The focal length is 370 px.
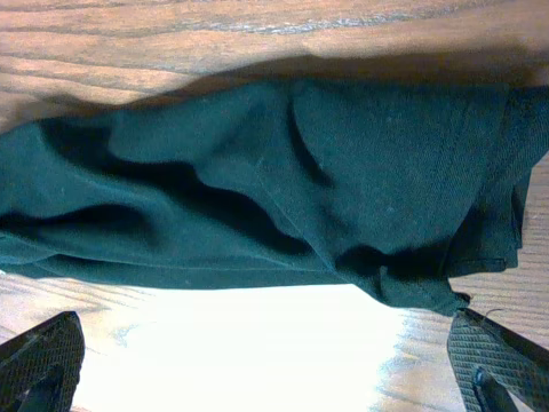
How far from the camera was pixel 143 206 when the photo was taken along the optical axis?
0.236 metres

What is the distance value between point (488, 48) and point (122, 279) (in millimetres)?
274

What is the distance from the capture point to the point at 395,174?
18.3cm

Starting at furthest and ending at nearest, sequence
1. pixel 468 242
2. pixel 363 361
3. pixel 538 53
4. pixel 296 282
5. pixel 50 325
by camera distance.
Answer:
pixel 363 361, pixel 296 282, pixel 468 242, pixel 538 53, pixel 50 325

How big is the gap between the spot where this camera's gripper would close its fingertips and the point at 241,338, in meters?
0.237

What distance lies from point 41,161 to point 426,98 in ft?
0.769

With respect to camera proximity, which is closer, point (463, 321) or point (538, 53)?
point (463, 321)

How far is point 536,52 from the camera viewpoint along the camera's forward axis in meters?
0.175

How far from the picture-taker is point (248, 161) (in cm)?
20.1

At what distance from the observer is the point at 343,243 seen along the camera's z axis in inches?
8.21

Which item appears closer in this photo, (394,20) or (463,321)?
(463,321)

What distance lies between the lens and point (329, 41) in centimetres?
19.6

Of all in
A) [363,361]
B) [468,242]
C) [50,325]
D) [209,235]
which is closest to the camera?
[50,325]

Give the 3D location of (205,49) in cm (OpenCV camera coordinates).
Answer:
(-4.0, -9.1, 21.4)

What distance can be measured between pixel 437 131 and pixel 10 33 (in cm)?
27.5

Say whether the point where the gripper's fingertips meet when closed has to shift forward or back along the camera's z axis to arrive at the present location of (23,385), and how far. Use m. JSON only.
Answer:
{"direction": "back", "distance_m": 0.022}

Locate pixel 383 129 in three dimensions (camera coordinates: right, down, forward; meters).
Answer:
(0.052, -0.036, 0.178)

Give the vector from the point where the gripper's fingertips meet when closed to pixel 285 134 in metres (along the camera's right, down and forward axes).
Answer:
(0.009, -0.071, 0.095)

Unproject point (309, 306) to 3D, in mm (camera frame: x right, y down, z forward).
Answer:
(26, 76, 282)

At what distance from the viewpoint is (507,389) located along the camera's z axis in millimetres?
72

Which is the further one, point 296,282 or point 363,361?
point 363,361

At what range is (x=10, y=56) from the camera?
0.251m

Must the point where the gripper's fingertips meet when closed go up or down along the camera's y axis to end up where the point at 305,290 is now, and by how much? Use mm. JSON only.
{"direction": "down", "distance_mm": 28}

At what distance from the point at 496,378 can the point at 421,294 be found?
0.130 metres

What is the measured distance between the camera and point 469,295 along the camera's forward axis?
0.239 m
